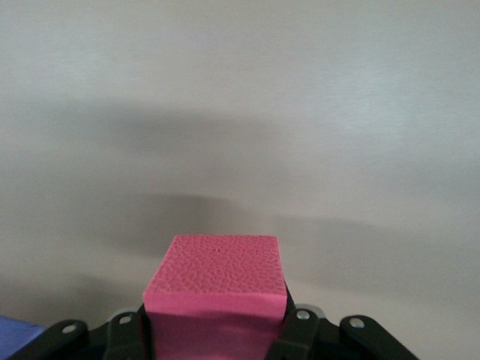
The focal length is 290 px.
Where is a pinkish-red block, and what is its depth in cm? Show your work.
Location: (215, 294)
Edges: (143, 297), (286, 297)
Size in pixels = 286 - 143 = 143 px
Actual size ≈ 5.5 cm
Distance from the camera = focal length × actual size / size in pixels = 290 × 5.5 / 143 = 11.2 cm
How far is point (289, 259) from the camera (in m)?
0.282
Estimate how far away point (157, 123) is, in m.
0.262
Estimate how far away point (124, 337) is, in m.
0.098
